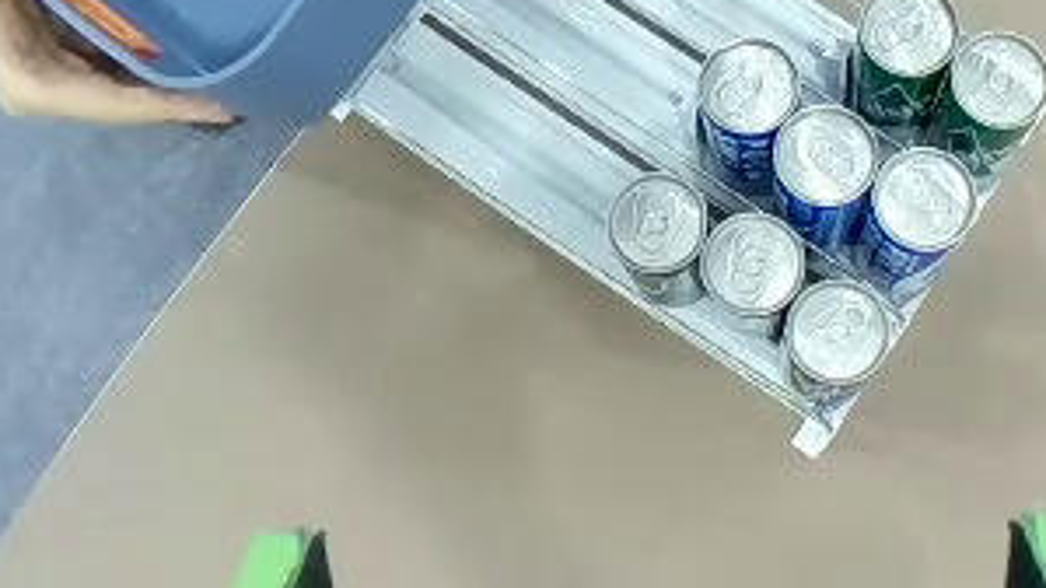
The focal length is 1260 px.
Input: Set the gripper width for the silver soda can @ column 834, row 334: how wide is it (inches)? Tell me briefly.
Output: My estimate is 2.0in.
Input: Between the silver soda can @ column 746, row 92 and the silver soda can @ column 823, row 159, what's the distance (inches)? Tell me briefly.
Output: About 2.0in, straight-line.
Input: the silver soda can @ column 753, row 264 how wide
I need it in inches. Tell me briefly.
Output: 2.0in, roughly.
